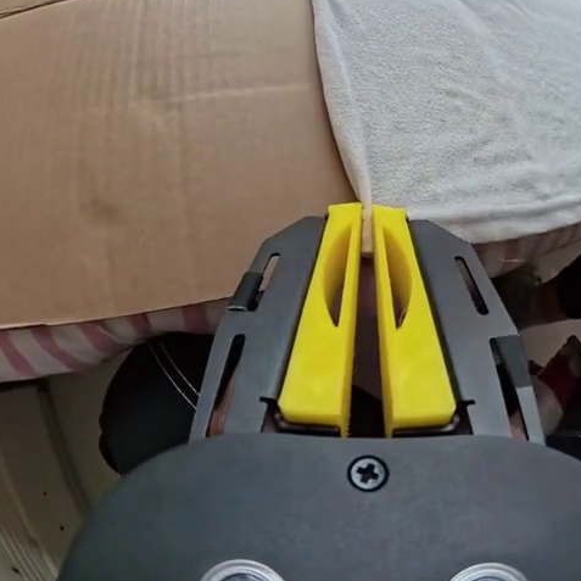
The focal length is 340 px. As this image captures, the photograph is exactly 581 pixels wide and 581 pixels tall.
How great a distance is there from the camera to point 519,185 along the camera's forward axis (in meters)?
0.25

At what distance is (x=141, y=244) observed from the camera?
21.9cm

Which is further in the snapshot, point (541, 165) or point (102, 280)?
point (541, 165)

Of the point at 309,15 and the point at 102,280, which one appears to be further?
the point at 309,15

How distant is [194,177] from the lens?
0.23 meters

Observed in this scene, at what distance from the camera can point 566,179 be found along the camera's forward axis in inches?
10.07

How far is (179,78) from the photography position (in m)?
0.23

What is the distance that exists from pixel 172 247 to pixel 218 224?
0.03 m

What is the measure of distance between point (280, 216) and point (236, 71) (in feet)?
0.42

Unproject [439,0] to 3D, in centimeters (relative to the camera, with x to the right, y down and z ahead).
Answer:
(16.2, -32.8, 27.3)

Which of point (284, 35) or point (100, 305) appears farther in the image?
point (284, 35)

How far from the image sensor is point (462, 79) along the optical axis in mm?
258

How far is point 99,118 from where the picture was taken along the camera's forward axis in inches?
8.79

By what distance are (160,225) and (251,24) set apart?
0.645 ft

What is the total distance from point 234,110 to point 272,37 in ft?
0.29

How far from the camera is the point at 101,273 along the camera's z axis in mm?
214

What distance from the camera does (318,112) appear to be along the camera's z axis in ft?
0.79

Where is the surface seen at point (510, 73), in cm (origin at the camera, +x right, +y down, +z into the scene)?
(23.7, -22.8, 26.8)

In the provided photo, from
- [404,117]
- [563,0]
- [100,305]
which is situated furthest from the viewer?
[563,0]

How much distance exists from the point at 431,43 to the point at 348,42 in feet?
0.31

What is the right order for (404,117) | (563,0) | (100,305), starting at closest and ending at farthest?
(100,305) → (404,117) → (563,0)

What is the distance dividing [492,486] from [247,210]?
21.0cm

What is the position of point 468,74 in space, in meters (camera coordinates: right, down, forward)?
(0.172, -0.208, 0.261)
